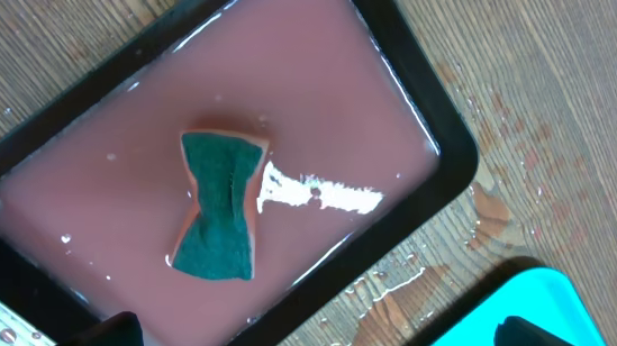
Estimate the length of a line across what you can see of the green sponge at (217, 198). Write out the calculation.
Physical span ~ 8.9 cm
Endpoints: (210, 279), (223, 135)
Apparent span = sqrt((223 - 210)**2 + (279 - 135)**2) = 145 px
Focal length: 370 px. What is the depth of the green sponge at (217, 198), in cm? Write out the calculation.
Distance from the camera = focal length * physical span / apparent span = 370 * 8.9 / 145 = 22.7 cm
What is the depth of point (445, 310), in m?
0.312
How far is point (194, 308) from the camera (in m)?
0.253
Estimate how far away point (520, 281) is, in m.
0.317
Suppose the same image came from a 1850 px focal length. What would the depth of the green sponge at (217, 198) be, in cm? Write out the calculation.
Distance from the camera = focal length * physical span / apparent span = 1850 * 8.9 / 145 = 113.6 cm
